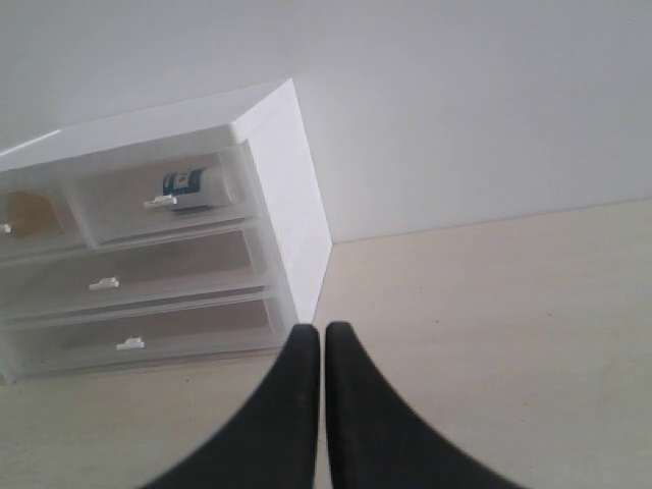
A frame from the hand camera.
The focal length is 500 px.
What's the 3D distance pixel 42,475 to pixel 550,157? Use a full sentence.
The real-world distance between pixel 42,475 and pixel 550,157 is approximately 62.8 centimeters.
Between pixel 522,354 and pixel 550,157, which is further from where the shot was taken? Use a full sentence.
Out of pixel 550,157 and pixel 522,354, the one further from the camera is pixel 550,157.
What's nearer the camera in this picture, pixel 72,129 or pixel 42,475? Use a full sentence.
Between pixel 72,129 and pixel 42,475, the lens is nearest to pixel 42,475.
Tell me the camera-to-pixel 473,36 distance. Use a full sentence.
In this image, the depth of pixel 473,36 is roughly 57.7 centimeters.
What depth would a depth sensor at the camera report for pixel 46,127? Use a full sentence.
The range from the camera to pixel 46,127 is 70.5 centimeters.
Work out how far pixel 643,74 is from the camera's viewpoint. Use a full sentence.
Along the camera's viewing axis, pixel 643,74 is 56.9 centimeters out.
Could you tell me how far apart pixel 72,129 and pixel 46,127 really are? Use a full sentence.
Measured in 3D, the distance from pixel 72,129 to pixel 46,127 is 9.0 centimeters.
